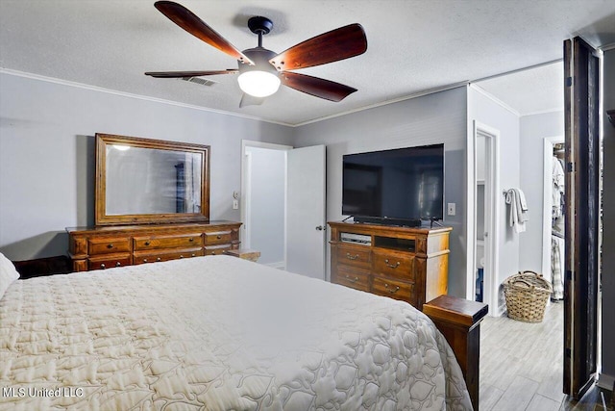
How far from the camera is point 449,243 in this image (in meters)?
3.11

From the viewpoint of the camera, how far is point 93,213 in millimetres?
3260

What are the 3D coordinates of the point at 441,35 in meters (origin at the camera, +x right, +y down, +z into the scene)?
(0.87, -1.10, 2.11)

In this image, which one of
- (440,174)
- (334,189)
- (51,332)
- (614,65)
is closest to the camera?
(51,332)

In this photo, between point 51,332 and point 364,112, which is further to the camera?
point 364,112

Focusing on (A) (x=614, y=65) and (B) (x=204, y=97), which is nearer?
(A) (x=614, y=65)

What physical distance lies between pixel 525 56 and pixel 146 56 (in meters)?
2.82

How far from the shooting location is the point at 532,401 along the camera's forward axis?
2041mm

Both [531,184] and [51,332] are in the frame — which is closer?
[51,332]

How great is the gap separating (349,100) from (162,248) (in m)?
2.50

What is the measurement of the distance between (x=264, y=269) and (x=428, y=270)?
1545 mm

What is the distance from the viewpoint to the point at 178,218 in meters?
3.73

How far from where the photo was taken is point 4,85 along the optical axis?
280 centimetres

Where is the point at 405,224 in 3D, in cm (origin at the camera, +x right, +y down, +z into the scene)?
(95, 19, 316)

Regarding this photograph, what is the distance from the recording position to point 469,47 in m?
2.28

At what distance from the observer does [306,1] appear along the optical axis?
5.82 feet

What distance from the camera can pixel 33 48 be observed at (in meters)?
2.38

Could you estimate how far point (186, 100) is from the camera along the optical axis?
370 cm

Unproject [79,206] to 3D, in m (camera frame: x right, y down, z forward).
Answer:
(-2.24, 0.01, 3.20)

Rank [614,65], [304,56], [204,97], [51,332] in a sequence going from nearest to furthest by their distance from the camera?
[51,332] < [304,56] < [614,65] < [204,97]

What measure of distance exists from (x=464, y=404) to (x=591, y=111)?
2.07 metres

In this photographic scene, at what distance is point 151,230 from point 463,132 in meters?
3.10

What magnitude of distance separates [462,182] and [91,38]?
3160 millimetres
